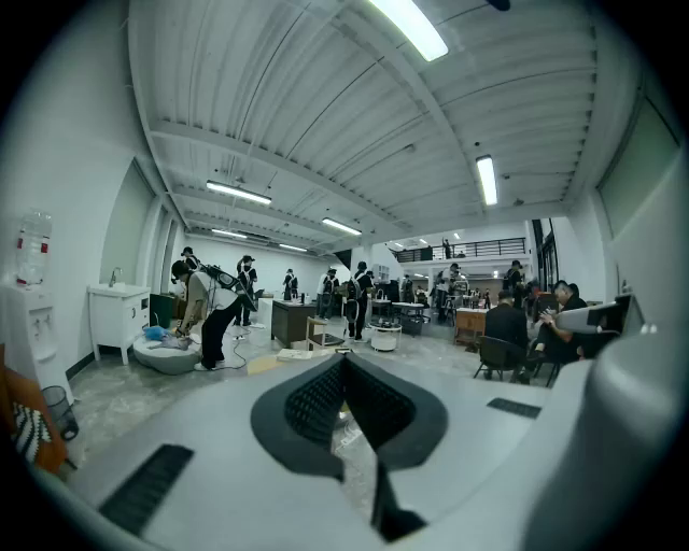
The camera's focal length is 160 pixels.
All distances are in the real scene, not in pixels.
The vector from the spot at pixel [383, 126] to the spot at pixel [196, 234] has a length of 5.71 meters.
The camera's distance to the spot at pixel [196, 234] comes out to 4.03 meters.
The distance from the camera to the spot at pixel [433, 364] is 2.10 meters.
